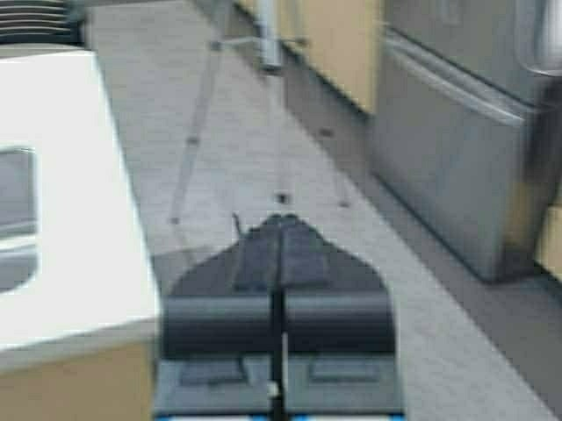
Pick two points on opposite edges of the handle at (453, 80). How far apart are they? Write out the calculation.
True span ≈ 8.9 cm
Edges: (445, 95), (459, 71)
Span in pixels = √((459 − 445)² + (95 − 71)²) = 28 px
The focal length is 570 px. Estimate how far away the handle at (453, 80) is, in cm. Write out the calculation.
Distance = focal length × true span / span in pixels = 570 × 8.9 / 28 = 181.2 cm
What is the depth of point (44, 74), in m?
1.255
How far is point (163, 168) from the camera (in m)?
2.498
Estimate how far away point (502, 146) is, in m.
1.696
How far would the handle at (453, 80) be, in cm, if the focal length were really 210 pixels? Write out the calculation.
Distance = focal length × true span / span in pixels = 210 × 8.9 / 28 = 66.8 cm
